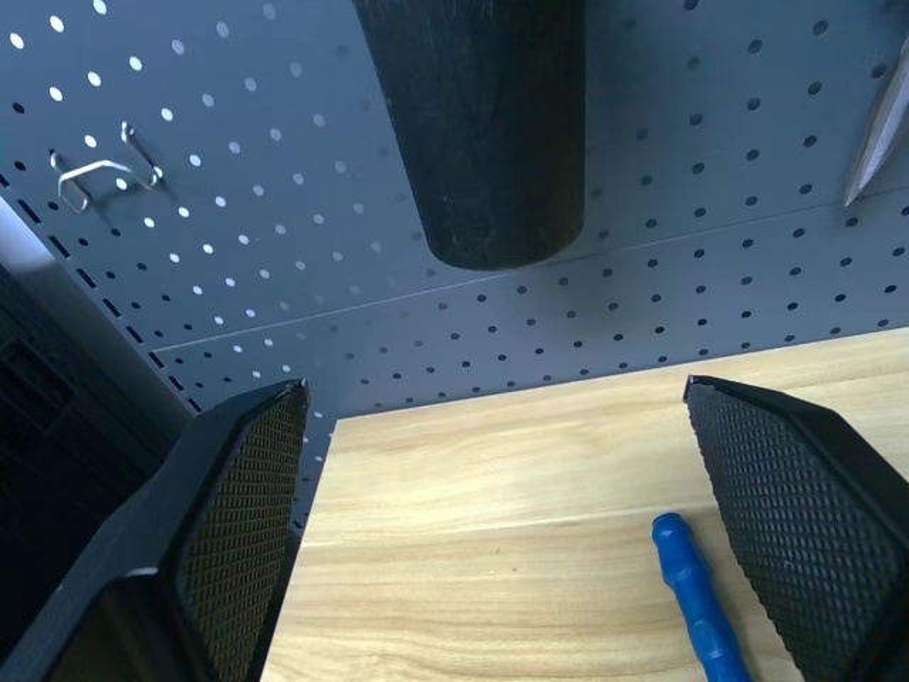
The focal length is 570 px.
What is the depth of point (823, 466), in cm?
6.9
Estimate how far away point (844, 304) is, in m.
0.305
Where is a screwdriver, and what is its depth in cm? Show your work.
Pixel: (696, 597)
Endpoints: (681, 607), (718, 593)
Size in pixels = sqrt((718 - 681)^2 + (607 - 593)^2) = 40 px
True size: about 1.7 cm
Depth = focal length * true size / size in pixels = 570 * 1.7 / 40 = 24.2 cm
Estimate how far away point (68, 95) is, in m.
0.279
